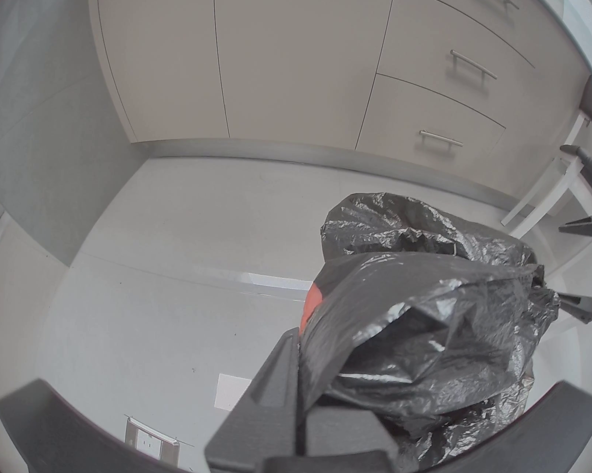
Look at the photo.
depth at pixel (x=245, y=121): 47.2 centimeters.
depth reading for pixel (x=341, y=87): 37.6 centimeters.
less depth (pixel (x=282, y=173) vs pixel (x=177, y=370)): Pixel (x=177, y=370).
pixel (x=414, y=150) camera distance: 47.7 centimeters.
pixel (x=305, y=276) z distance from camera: 40.4 centimeters.
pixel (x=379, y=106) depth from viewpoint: 39.7 centimeters.
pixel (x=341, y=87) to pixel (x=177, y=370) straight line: 69.8 centimeters.
